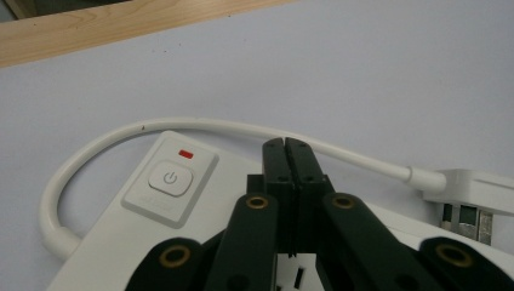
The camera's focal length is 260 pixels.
Is the breadth of the power button seen at (170, 180) smaller than 4 centimeters? Return a boolean.
=> true
